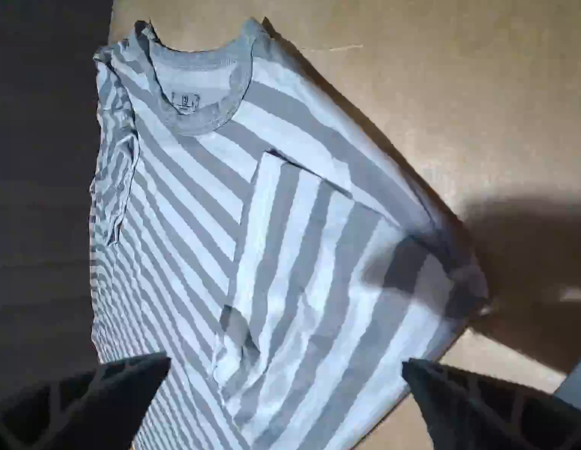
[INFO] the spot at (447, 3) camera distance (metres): 0.135
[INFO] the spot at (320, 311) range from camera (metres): 0.190
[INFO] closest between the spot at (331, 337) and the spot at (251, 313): spot at (331, 337)
